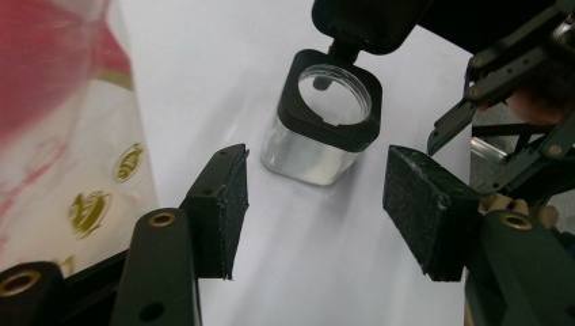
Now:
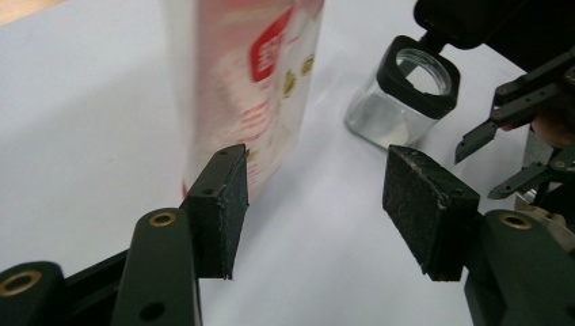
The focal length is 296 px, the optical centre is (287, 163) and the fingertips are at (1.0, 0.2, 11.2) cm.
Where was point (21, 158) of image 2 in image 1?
out of view
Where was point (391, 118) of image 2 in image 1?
[309, 155]
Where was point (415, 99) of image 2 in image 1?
[328, 135]
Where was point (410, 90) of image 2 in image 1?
[319, 125]
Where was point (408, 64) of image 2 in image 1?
[321, 81]
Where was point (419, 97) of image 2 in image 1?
[332, 132]
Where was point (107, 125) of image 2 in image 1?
out of view
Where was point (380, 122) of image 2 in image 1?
[301, 157]
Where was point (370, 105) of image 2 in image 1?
[284, 141]
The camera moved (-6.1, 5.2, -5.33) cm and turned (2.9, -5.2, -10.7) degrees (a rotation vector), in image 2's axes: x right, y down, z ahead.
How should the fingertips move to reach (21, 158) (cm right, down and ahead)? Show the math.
In image 1: out of view, so can't triangulate
Estimated depth ~ 21.4 cm
Right of the camera ~ -19.5 cm
Down from the camera ~ -0.4 cm
Offset = (right, down, depth) - fingertips = (-19.5, -0.4, 21.4) - (1.0, 0.2, 11.2) = (-20.5, -0.6, 10.2) cm
Between the fingers? no
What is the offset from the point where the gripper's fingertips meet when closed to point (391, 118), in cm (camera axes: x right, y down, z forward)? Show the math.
In image 1: (309, 155)
Lens distortion: small
Corrected for the turn = (309, 155) rotated by (-2.9, 5.2, 10.7) degrees = (336, 177)
Disparity in y = 177 - 118 = 59 px
Pixels from centre = 177 - 163 = 14 px
Depth = (focal length * move down - pixels from centre * move ahead) / disparity = (296 * 5.2 - 14 * (-5.33)) / 59 = (1539.2 - (-74.62)) / 59 = 1613.82 / 59 = 27.4 cm
Right of the camera = (x - centre x) * depth / focal length = (391 - 287) * 27.4 / 296 = 9.6 cm
Down from the camera = (y - centre y) * depth / focal length = (118 - 163) * 27.4 / 296 = -4.2 cm
Offset = (right, down, depth) - fingertips = (9.6, -4.2, 27.4) - (1.0, 0.2, 11.2) = (8.6, -4.4, 16.2) cm
Between the fingers? no
